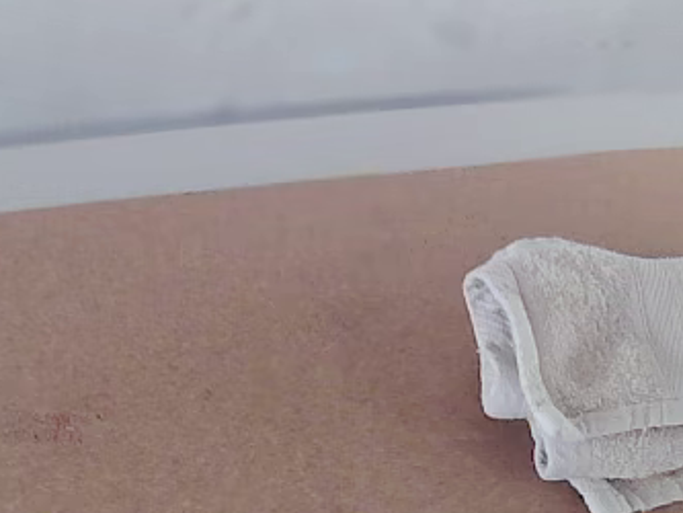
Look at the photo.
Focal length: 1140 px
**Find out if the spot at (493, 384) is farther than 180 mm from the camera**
yes

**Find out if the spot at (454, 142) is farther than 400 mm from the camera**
yes

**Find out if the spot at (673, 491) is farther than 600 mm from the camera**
no

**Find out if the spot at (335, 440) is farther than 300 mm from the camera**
yes

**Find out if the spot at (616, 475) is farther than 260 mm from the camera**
yes

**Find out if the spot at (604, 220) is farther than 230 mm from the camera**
yes

